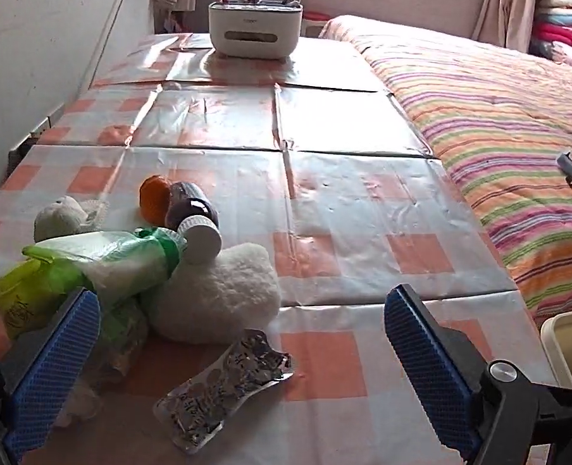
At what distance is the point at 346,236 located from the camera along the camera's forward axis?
0.374 m

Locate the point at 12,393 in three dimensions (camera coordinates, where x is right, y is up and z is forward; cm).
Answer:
(-5.7, -3.7, 6.3)

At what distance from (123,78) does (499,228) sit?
0.693 meters

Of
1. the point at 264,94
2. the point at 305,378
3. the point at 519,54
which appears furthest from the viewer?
the point at 519,54

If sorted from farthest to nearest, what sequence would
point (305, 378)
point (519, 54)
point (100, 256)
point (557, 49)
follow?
point (557, 49) → point (519, 54) → point (305, 378) → point (100, 256)

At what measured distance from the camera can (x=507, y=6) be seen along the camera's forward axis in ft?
7.050

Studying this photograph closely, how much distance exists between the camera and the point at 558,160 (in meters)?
0.517

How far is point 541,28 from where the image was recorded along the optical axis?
207.9 cm

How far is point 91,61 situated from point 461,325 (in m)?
1.109

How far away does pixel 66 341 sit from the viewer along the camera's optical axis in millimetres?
88

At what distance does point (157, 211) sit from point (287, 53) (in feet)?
1.911

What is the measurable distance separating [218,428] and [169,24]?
1907mm

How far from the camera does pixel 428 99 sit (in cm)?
71.3

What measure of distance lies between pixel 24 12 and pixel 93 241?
728 millimetres

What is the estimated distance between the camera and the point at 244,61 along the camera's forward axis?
77.9 cm

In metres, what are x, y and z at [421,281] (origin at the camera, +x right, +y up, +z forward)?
(0.122, -0.046, 0.334)

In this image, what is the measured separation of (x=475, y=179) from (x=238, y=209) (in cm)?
34.5

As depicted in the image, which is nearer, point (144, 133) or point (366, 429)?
point (366, 429)

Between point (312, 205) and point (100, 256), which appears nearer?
point (100, 256)

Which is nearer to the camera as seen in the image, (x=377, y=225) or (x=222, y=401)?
(x=222, y=401)

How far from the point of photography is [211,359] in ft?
0.844

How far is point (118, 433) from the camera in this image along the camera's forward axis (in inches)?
8.02

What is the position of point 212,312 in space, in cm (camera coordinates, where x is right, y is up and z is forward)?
(-4.5, -5.1, 24.2)
